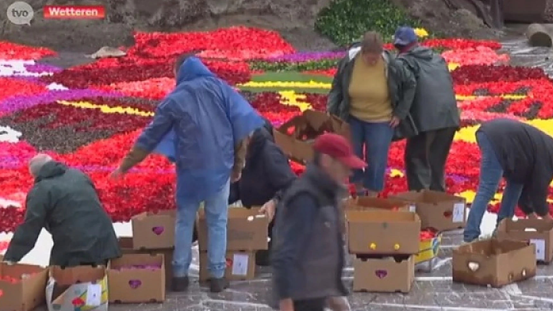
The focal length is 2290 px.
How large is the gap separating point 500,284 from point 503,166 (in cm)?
142

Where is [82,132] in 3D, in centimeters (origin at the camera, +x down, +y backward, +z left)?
(-27, -2701, 229)

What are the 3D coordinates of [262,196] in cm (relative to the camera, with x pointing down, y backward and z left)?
(32, -1763, 11)

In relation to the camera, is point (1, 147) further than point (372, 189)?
Yes

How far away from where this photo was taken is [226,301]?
16.2 meters

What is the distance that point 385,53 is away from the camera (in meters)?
20.0

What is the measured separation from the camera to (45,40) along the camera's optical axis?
4449cm

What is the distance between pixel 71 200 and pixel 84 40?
28.8 meters

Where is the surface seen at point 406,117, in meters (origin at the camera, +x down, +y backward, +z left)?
(-0.34, -20.39, -1.16)

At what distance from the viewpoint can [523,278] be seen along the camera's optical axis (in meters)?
17.2

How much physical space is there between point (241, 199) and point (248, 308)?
2098 mm

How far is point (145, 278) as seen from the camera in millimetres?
15889

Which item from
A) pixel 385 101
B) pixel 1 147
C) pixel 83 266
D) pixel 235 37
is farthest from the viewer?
pixel 235 37

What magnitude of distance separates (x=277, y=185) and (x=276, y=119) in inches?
436

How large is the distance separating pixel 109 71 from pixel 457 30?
11.7m

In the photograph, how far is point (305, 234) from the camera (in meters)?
11.3

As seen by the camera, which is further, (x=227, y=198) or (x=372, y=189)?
(x=372, y=189)

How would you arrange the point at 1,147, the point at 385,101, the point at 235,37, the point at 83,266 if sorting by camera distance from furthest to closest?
the point at 235,37 > the point at 1,147 > the point at 385,101 > the point at 83,266

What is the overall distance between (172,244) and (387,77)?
145 inches

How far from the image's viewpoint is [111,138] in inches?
1035

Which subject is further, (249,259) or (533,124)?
(533,124)

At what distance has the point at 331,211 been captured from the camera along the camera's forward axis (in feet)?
37.6

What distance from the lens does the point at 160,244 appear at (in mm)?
16905
